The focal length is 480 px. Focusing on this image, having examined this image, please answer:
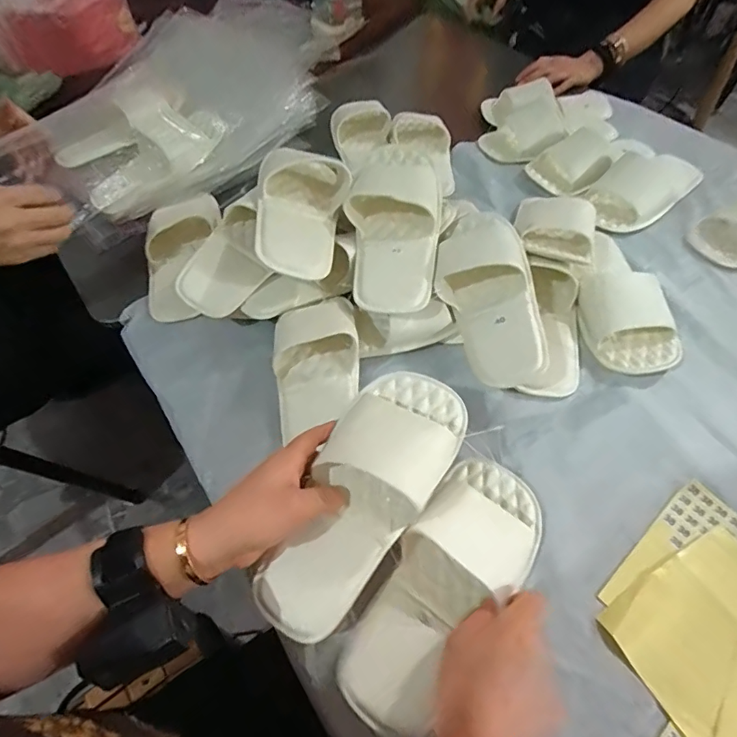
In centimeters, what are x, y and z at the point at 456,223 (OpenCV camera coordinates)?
(11.0, -18.1, 60.1)

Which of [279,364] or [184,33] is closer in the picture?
[279,364]

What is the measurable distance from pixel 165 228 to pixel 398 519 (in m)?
0.521

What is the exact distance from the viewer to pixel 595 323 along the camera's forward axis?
565 millimetres

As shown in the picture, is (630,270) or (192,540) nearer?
(192,540)

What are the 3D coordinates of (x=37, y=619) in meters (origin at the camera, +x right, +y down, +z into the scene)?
(-0.215, 0.163, 0.313)

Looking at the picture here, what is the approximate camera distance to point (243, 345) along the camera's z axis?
580mm

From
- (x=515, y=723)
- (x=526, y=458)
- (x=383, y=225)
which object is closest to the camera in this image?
(x=515, y=723)

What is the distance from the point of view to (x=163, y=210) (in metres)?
0.698

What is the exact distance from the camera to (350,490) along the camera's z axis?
413 mm

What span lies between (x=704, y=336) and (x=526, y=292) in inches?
9.22

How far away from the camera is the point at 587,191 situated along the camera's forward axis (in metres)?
0.715

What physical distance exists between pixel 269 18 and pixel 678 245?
994 millimetres

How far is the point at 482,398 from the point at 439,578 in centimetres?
20.0

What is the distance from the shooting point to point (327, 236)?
576 millimetres

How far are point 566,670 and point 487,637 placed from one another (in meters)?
0.103

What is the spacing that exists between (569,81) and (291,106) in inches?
21.02

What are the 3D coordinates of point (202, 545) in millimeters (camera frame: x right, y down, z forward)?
(-119, 126, 343)

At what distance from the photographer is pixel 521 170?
788 millimetres

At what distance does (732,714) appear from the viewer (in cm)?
35.9

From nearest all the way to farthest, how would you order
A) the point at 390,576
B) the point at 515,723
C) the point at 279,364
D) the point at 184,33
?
the point at 515,723, the point at 390,576, the point at 279,364, the point at 184,33

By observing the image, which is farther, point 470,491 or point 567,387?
point 567,387

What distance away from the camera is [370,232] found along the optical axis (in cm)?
59.6
